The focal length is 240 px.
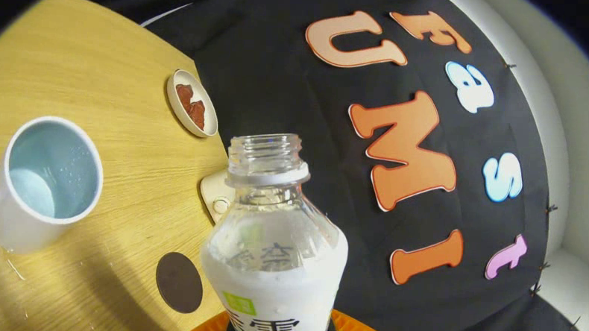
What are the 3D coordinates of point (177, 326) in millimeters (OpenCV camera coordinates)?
(-162, 242, 234)

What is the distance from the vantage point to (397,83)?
0.72 m

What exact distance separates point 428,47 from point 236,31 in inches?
28.77

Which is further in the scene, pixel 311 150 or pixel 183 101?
pixel 311 150

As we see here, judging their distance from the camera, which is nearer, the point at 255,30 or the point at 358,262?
the point at 358,262

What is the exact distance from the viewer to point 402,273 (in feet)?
2.18

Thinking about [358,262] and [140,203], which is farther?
[358,262]

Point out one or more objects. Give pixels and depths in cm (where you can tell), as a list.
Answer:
- round dark brown coaster (179, 282): 30.0 cm
- white mug (39, 189)
- wooden table (99, 66)
- uncapped clear plastic bottle (274, 268)
- small white dish (191, 103): 61.9 cm

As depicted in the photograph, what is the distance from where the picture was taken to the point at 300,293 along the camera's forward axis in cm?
7.3

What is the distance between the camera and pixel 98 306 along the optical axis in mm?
150

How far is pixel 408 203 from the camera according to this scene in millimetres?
679

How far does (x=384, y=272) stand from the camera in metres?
0.67

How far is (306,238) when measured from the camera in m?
0.08

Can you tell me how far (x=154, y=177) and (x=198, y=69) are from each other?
0.62m

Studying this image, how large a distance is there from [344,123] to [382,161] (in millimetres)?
171

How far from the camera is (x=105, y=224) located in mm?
231

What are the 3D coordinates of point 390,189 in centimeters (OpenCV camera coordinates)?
(28.3, 7.3, 68.2)

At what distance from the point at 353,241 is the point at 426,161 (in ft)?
1.19
